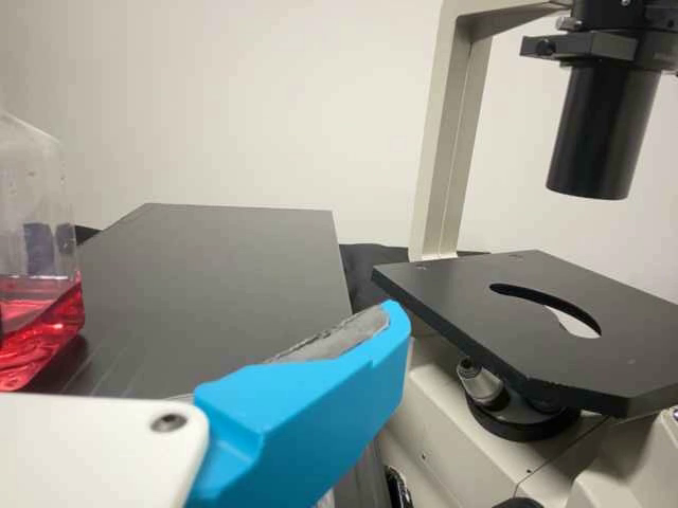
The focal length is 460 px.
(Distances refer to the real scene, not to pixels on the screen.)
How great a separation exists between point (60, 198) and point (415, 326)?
26.6 centimetres

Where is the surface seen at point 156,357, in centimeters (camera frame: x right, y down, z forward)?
(-10.6, 6.0, 26.8)

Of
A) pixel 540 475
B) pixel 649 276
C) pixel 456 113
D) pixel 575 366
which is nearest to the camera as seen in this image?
pixel 575 366

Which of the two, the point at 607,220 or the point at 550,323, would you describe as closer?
the point at 550,323

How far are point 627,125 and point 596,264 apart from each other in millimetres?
952

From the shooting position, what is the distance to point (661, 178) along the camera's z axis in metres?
1.029

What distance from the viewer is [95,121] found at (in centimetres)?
98.2

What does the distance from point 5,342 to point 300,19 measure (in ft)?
2.828

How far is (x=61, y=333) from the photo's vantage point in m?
0.263

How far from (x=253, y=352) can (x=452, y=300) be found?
0.134m

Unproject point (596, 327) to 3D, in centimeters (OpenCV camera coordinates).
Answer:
(16.0, 4.7, 29.0)

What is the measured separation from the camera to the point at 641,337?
278 millimetres

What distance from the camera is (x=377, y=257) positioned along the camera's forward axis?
0.970 m

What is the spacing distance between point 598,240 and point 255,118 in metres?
0.822

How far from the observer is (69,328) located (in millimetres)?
270

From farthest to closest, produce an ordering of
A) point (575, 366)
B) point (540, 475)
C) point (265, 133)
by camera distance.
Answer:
point (265, 133) > point (540, 475) > point (575, 366)

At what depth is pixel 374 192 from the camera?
3.383ft

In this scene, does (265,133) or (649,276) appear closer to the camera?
(265,133)

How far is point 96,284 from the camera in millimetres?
360

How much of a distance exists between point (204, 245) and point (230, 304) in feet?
0.478

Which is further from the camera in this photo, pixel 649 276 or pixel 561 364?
pixel 649 276

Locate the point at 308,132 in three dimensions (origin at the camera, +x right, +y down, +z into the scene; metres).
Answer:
(-0.067, -0.257, 0.986)

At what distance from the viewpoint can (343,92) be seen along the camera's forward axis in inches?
37.89
